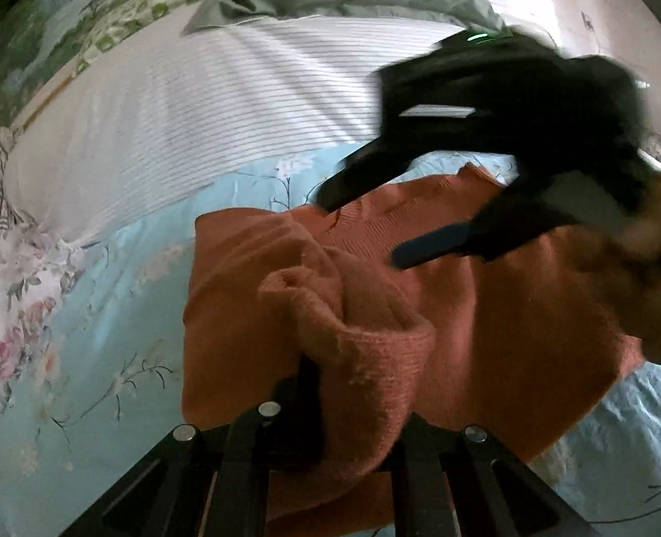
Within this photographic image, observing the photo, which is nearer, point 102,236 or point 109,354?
point 109,354

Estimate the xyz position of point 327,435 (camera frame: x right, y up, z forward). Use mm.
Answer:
(-1, -54, 80)

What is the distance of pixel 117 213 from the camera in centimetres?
39.5

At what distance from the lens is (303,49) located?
0.364 m

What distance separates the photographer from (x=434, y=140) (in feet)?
0.213

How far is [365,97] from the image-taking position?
42.6cm

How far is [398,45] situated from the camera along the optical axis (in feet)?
1.275

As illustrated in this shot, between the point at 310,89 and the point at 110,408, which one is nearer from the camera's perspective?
the point at 110,408

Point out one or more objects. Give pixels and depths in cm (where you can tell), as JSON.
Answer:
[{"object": "light blue flowered bedsheet", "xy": [108, 342], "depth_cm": 23.5}, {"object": "white striped quilt", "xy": [153, 127], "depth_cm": 35.5}, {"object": "orange knitted sweater", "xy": [495, 342]}]

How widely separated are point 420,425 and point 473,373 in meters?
0.085

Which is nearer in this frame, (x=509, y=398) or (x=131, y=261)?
(x=509, y=398)

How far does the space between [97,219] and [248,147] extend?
311 mm

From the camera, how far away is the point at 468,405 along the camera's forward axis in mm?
128

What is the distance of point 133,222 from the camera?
419 mm

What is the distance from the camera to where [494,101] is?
5.0cm

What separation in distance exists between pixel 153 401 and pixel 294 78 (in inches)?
18.80

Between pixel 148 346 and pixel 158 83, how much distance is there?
15.84 inches

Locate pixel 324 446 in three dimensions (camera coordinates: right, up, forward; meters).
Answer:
(-0.002, -0.058, 0.079)
